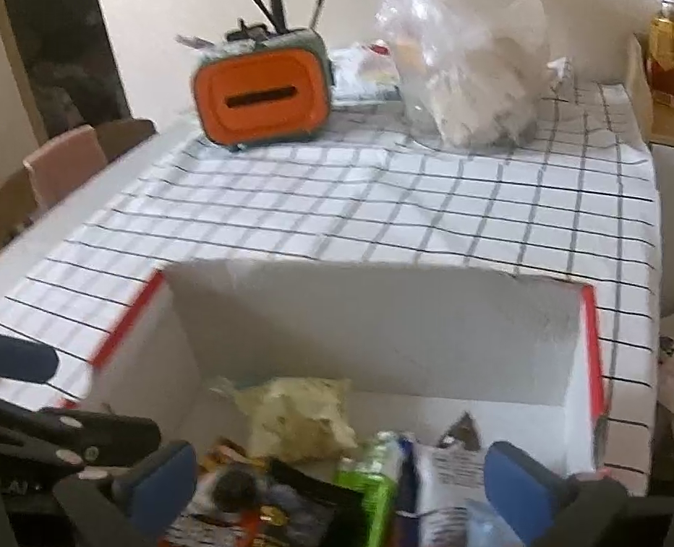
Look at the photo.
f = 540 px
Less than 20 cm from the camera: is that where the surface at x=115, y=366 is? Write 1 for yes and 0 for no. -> 0
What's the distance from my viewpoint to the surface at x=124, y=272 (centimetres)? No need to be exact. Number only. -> 57
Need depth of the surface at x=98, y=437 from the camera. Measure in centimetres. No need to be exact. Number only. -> 16
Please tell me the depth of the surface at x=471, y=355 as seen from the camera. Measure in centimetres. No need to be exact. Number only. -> 33
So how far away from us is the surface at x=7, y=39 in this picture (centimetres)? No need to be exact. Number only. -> 190
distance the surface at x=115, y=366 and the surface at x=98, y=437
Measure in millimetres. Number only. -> 159
